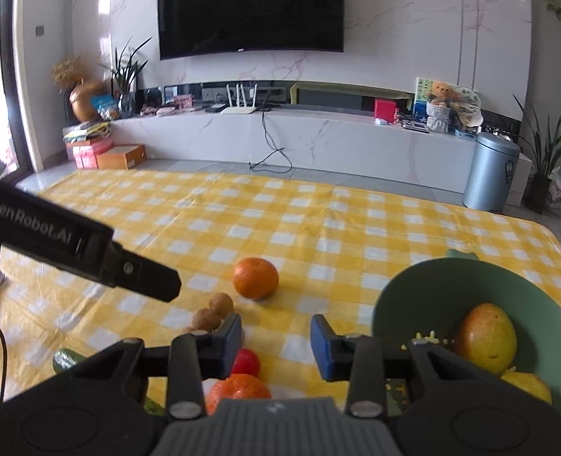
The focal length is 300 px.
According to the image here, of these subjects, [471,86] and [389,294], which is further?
[471,86]

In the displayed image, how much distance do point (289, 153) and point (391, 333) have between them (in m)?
1.623

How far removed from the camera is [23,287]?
0.314 metres

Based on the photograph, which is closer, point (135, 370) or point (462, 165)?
point (135, 370)

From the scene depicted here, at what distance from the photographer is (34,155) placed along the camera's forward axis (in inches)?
81.23

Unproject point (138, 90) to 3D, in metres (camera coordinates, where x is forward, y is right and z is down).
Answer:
(2.083, -1.109, -1.106)

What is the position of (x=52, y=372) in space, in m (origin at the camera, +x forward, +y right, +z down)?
(0.216, -0.225, 0.138)

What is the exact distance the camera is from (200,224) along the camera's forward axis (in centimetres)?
45.3

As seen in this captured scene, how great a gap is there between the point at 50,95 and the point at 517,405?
3.151 meters

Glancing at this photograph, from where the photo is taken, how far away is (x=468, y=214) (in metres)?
0.491

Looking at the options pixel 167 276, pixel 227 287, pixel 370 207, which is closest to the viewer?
pixel 167 276

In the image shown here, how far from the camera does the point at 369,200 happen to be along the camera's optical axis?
1.716 ft

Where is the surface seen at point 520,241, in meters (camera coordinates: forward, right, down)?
(0.411, 0.412, 0.016)

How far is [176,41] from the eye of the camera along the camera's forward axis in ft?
5.633

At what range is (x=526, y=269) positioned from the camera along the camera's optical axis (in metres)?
0.351

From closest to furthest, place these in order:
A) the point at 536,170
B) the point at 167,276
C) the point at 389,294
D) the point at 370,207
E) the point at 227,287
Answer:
the point at 167,276 → the point at 389,294 → the point at 227,287 → the point at 370,207 → the point at 536,170

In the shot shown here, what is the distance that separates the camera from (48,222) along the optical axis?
3.38 inches

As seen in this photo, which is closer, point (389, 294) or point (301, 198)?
point (389, 294)

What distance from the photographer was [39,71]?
70.77 inches

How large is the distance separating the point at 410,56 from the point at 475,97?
458mm

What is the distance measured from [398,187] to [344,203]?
122.8 centimetres

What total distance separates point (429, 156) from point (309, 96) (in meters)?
0.825

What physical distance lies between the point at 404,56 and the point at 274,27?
2.568 feet
